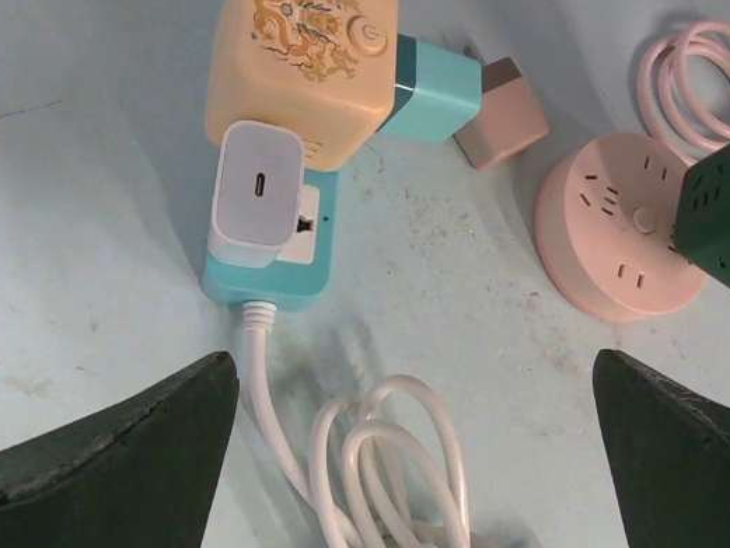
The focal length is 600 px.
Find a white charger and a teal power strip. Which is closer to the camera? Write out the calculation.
White charger: pixel (261, 156), depth ~ 19.9 cm
Teal power strip: pixel (286, 283), depth ~ 24.0 cm
Depths: 19.9 < 24.0
Closer to the camera: white charger
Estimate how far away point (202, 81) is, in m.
0.273
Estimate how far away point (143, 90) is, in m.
0.262
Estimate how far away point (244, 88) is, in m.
0.189
